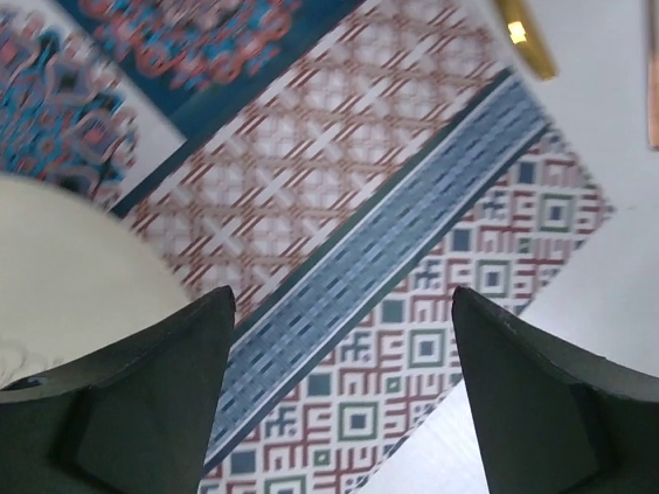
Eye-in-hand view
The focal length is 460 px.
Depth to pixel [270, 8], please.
Somewhere near 24 cm.
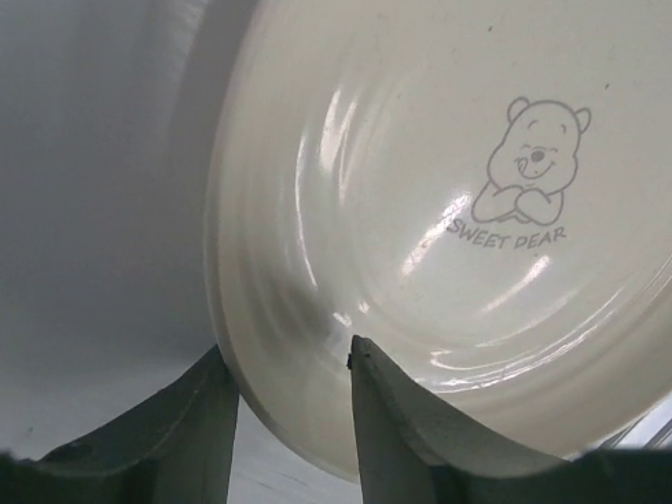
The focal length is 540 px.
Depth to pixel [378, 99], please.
Somewhere near 13 cm.
